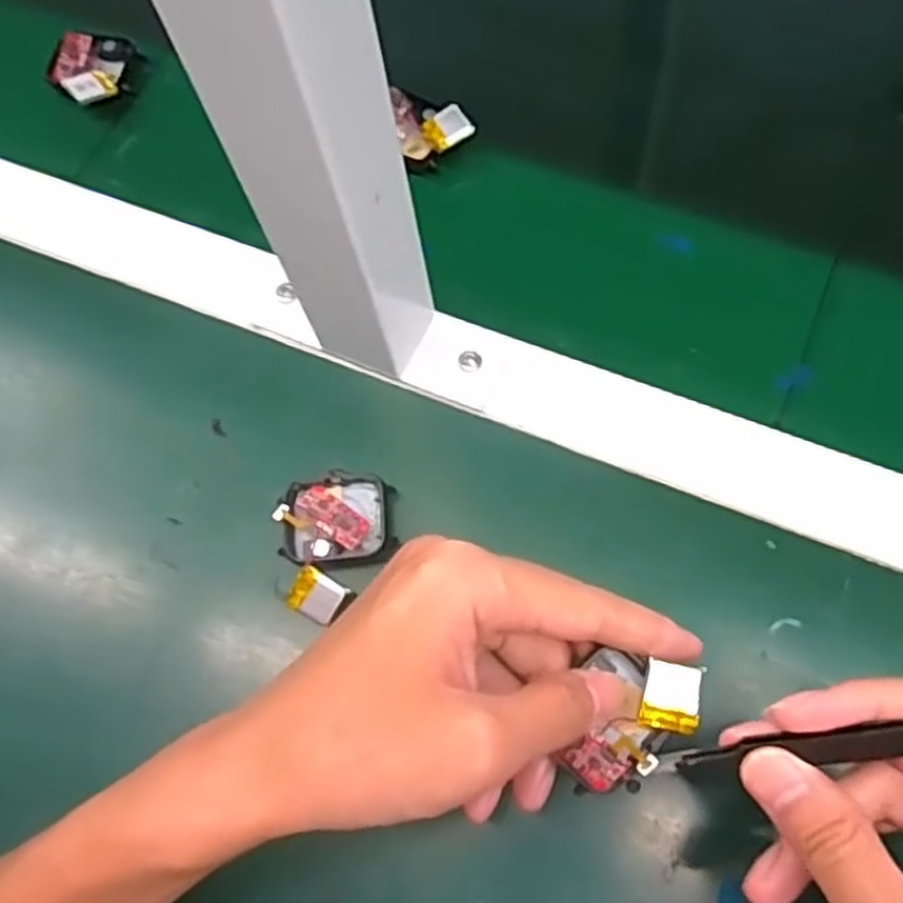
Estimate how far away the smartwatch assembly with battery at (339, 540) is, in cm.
33.4
